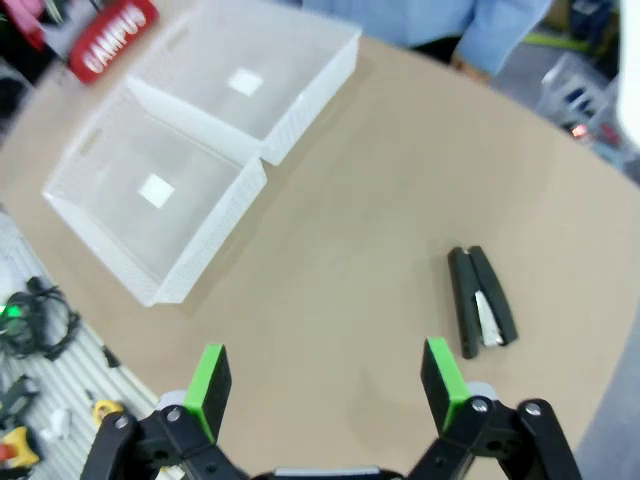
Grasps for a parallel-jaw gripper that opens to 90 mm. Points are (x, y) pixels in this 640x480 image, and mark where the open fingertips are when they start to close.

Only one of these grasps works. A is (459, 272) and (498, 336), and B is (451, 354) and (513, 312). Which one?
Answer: B

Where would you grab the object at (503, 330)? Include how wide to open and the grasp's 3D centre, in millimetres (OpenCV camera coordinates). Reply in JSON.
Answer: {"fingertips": [[445, 308], [505, 289]], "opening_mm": 75, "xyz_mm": [173, 58, 374]}

